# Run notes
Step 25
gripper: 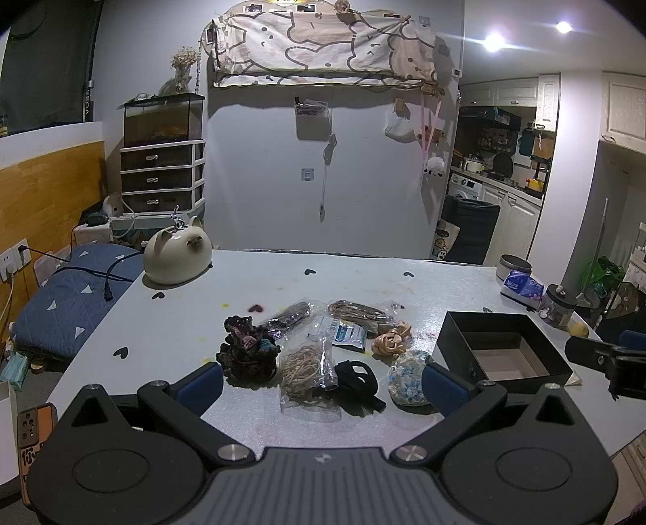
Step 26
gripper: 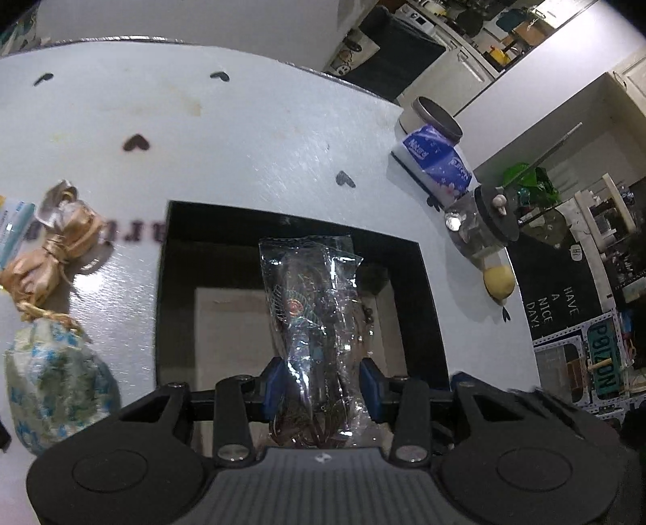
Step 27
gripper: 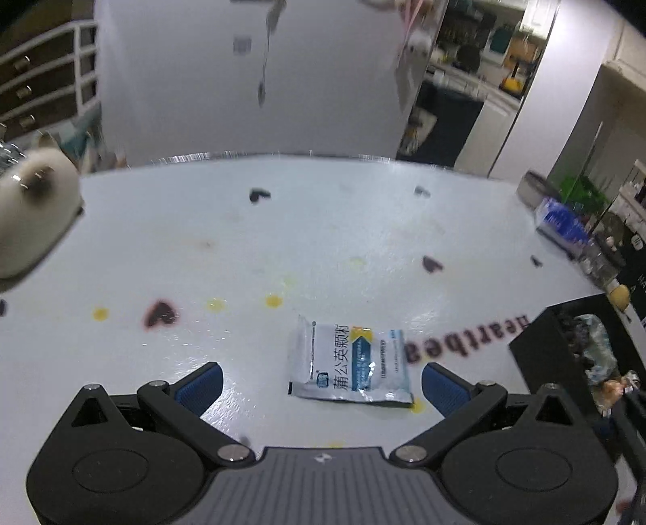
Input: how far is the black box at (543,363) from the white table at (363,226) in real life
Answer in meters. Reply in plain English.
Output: Somewhere around 0.257 meters.
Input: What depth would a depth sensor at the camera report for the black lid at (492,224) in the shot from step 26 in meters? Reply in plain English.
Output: Around 0.350 meters.
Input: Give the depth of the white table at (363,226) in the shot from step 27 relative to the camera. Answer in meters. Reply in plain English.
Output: I'd say 0.357 meters.
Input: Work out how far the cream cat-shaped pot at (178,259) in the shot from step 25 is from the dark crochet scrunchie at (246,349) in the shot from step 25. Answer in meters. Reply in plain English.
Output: The distance is about 0.316 meters.
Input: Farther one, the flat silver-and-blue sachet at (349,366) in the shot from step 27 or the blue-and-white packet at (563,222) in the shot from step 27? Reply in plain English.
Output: The blue-and-white packet is further away.
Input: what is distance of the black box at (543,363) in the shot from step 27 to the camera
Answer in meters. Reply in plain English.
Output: Around 0.234 meters.
